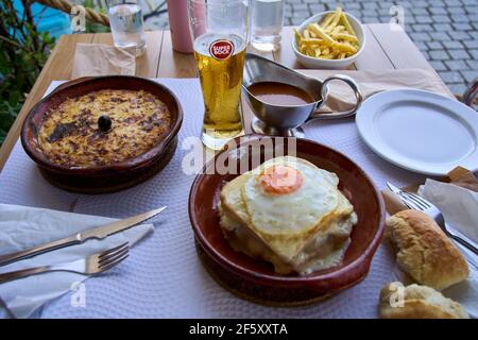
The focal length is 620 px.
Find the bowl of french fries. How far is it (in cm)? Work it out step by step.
Pixel: (328, 40)
Opposite edges: (292, 48), (363, 32)
Size in the image = sqrt((363 - 292)^2 + (48 - 32)^2) = 73 px
Real size ≈ 12.6 cm
Distance from the camera = focal length * real size / size in the image = 620 * 12.6 / 73 = 107.0 cm
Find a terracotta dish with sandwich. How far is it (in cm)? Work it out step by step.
Pixel: (285, 222)
Opposite edges: (189, 211), (380, 231)
Size in the image = sqrt((380 - 189)^2 + (231 - 211)^2) = 192 px
Real size ≈ 21.0 cm
Distance from the camera = focal length * real size / size in the image = 620 * 21.0 / 192 = 67.8 cm
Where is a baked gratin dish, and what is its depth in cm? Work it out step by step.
Pixel: (102, 133)
Opposite edges: (23, 146), (181, 118)
Size in the image = sqrt((181 - 23)^2 + (146 - 118)^2) = 160 px
Real size ≈ 20.9 cm
Distance from the camera = focal length * real size / size in the image = 620 * 20.9 / 160 = 81.0 cm
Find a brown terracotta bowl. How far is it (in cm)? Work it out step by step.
Pixel: (261, 271)
Opposite edges: (195, 239), (382, 224)
Size in the image = sqrt((382 - 195)^2 + (239 - 224)^2) = 188 px
Real size ≈ 20.2 cm
Distance from the camera = focal length * real size / size in the image = 620 * 20.2 / 188 = 66.6 cm
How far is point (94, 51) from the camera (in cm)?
107.9
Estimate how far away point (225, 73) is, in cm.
83.7
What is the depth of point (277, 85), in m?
0.909
